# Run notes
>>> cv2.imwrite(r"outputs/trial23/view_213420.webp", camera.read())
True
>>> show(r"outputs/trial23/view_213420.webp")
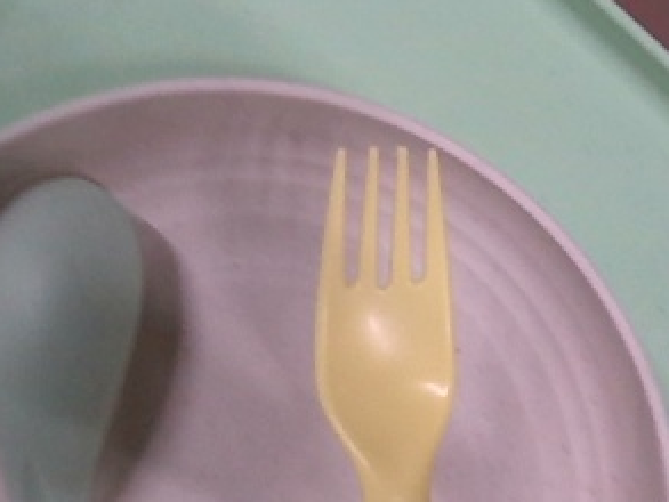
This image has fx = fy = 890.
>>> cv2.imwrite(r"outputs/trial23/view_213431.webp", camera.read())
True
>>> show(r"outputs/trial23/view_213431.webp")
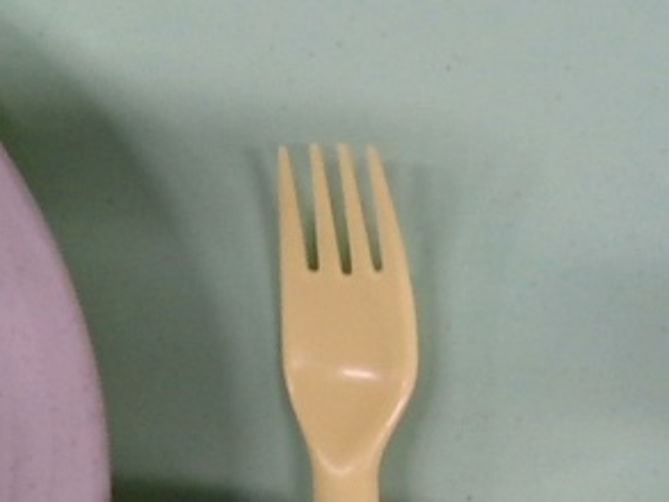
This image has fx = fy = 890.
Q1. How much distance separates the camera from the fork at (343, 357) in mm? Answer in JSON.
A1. {"answer_mm": 159}

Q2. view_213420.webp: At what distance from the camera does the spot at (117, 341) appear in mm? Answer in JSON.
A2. {"answer_mm": 196}

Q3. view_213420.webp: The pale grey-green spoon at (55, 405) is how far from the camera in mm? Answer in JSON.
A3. {"answer_mm": 195}

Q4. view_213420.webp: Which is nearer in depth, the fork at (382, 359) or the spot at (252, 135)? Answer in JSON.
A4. {"answer": "fork at (382, 359)"}

